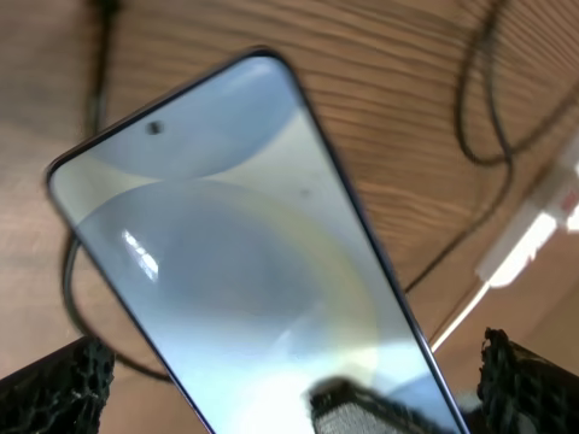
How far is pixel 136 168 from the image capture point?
0.328ft

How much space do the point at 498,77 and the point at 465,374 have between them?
0.612m

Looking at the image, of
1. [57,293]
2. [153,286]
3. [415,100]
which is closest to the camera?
[153,286]

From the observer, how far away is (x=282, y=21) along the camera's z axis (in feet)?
0.613

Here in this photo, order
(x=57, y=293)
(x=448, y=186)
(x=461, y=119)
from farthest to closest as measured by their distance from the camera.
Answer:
(x=448, y=186), (x=461, y=119), (x=57, y=293)

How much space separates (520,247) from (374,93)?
29.5 centimetres

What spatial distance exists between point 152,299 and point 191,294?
11 mm

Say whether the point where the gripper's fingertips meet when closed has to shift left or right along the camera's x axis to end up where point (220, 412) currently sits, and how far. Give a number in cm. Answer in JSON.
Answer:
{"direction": "left", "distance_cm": 2.3}

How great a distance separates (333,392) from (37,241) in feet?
0.540

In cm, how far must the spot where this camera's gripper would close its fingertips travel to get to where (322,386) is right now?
2.8

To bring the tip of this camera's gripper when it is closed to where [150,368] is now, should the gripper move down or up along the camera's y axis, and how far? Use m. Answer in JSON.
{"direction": "down", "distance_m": 0.079}

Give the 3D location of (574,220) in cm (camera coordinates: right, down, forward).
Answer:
(27.7, 0.3, 37.0)

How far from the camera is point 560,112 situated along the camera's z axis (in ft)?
1.134

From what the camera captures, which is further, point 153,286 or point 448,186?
point 448,186

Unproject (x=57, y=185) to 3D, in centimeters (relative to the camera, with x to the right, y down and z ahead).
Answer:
(-5.9, -0.8, 10.1)

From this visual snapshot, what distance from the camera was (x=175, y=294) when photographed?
111mm

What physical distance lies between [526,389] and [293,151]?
0.072 metres

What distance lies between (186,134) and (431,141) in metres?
0.234

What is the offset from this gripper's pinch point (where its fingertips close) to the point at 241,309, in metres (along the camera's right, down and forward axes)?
(-0.015, -0.008, 0.015)

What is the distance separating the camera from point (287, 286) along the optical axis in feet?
0.349

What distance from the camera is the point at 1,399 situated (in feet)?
0.212

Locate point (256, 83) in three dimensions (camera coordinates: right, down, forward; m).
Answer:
(-0.008, -0.031, 0.091)

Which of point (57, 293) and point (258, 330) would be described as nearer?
point (258, 330)

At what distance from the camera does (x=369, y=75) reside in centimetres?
22.8

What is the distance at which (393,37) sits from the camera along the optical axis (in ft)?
0.723

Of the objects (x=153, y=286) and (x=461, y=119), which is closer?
(x=153, y=286)

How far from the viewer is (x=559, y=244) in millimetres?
547
